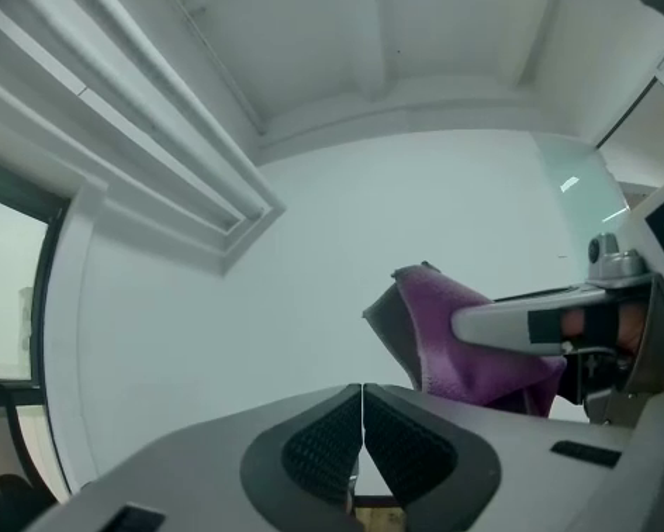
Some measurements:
**If I drew a straight line from the cloth at 469,344 to the spot at pixel 418,307, how long would it be? Roughly is fine.**
0.05 m

**Give me the range from the camera to the spot at pixel 507,282. Roughly is fine.**
0.94 m

**Q: distance between the spot at pixel 495,238 and the spot at pixel 556,276? Roughly is fine.**
0.46 m

**What depth does the camera see the cloth at 469,344 at? Roughly is fine.**
0.13 m

